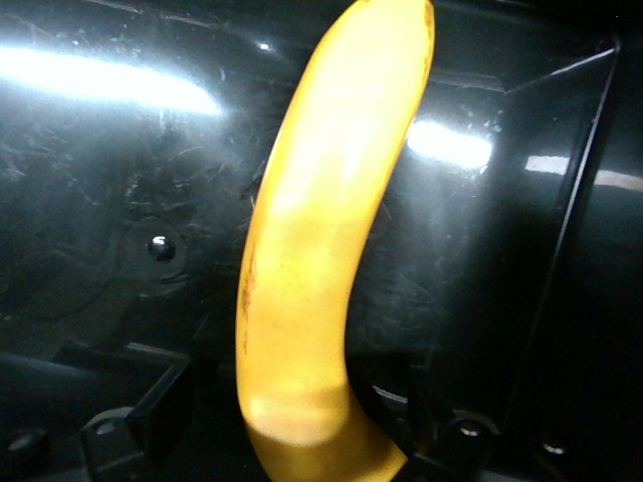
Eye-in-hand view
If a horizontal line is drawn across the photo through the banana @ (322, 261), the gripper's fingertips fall below it.
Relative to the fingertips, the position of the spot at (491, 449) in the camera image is lower.
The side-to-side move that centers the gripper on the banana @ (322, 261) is 0.010 m to the right.
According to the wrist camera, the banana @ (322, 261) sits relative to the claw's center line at 0.063 m up.
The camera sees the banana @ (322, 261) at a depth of 0.103 m.
